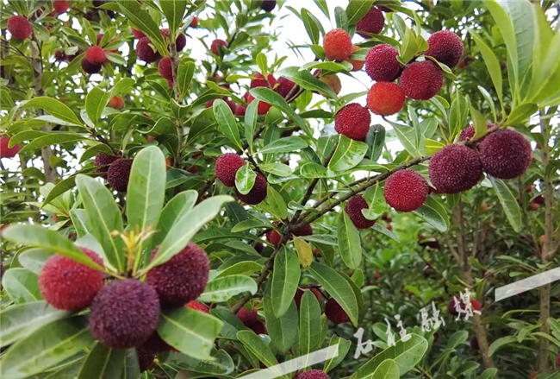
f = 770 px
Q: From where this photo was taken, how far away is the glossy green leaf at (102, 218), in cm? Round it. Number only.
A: 34
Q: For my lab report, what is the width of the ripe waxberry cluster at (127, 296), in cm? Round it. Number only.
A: 6
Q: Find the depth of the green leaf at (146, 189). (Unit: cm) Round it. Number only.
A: 34
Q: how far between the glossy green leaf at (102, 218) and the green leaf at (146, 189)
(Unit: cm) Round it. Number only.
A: 2
